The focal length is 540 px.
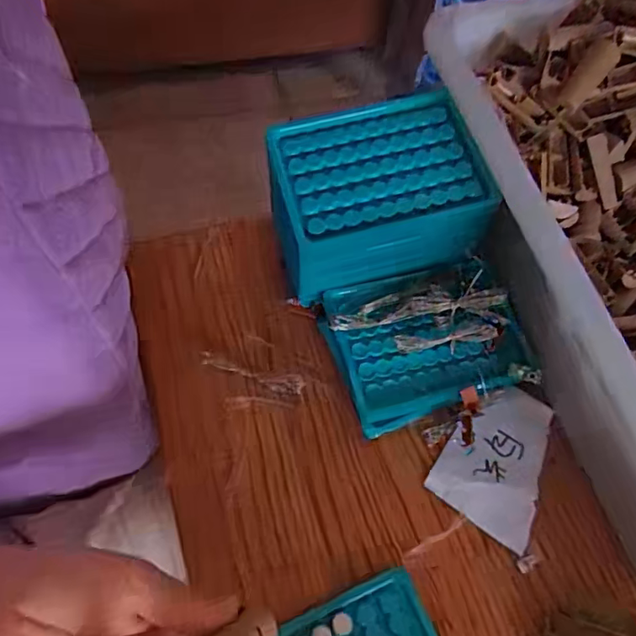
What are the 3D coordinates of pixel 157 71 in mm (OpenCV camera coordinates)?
(-376, -579, 1256)

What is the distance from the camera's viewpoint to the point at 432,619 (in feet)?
1.03

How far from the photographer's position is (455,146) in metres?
0.34

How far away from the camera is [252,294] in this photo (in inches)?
15.55

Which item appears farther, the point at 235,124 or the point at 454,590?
the point at 235,124

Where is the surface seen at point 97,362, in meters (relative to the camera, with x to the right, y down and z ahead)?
(-0.115, 0.023, 0.280)

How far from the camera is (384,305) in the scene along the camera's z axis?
1.208 ft

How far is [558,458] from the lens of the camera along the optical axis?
0.36 meters

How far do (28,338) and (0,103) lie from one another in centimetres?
9.9

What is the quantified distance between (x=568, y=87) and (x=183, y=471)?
34.9 cm

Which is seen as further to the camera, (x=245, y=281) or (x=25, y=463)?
(x=245, y=281)

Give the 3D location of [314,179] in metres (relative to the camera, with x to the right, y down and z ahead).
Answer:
(-0.002, -0.088, 0.339)

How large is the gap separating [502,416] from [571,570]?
3.92 inches

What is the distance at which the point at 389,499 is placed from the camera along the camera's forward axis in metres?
0.34

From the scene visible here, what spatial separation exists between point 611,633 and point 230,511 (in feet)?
0.77

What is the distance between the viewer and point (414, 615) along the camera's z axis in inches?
12.31

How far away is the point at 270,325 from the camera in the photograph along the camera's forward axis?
0.39m

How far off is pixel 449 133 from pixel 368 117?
0.176 ft

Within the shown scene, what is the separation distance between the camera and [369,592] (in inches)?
12.35

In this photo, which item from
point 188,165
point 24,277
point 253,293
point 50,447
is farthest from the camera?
point 188,165

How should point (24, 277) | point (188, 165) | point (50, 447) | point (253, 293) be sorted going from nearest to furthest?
point (24, 277), point (50, 447), point (253, 293), point (188, 165)

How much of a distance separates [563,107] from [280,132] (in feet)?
0.61

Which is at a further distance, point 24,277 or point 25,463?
point 25,463
